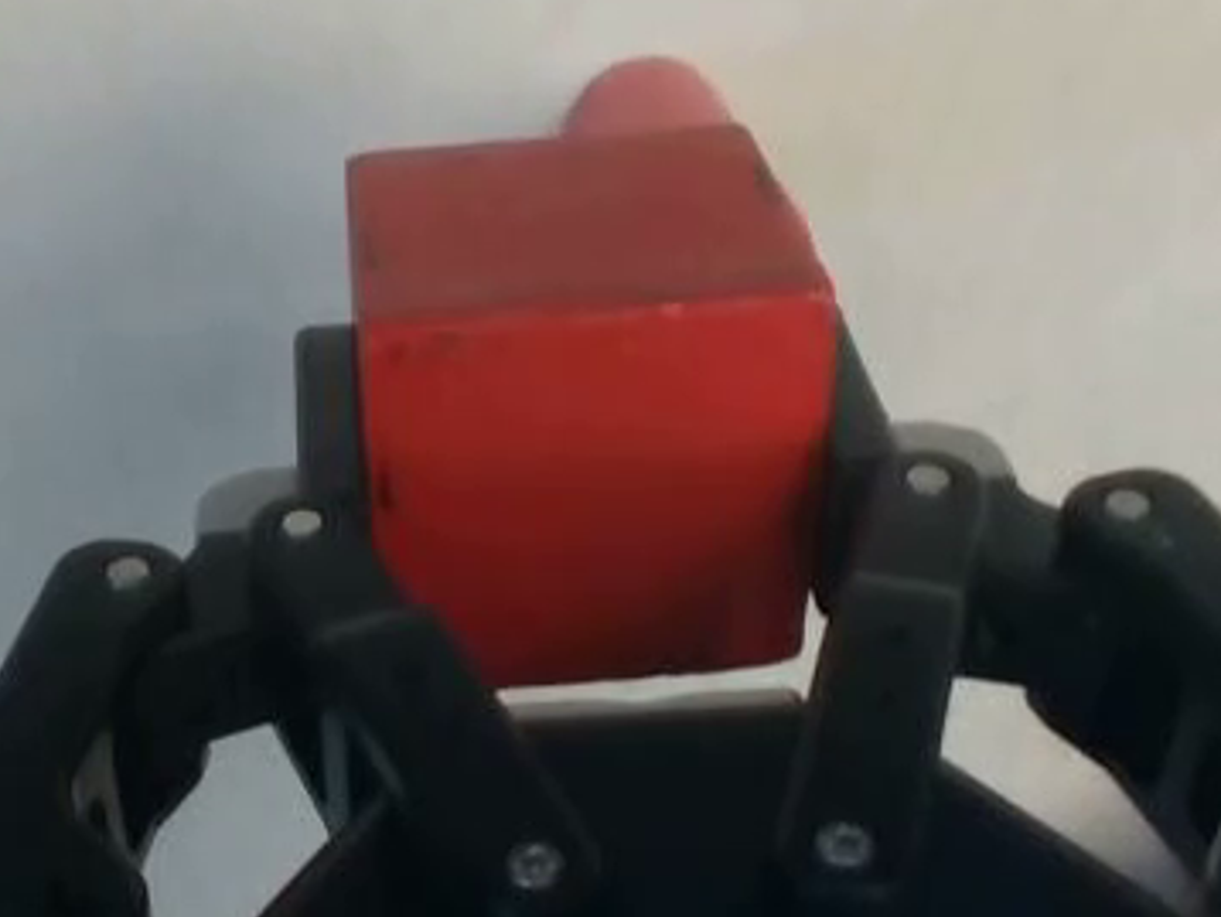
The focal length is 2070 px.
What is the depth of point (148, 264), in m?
0.383
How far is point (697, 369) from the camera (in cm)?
18.7
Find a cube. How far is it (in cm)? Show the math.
Location: (591, 397)
Edges: (363, 399), (833, 371)
Apparent span = √((833 - 363)² + (399 - 371)²) = 471 px
True span ≈ 4.2 cm
Distance = focal length × true span / apparent span = 2070 × 4.2 / 471 = 18.5 cm
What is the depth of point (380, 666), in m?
0.155
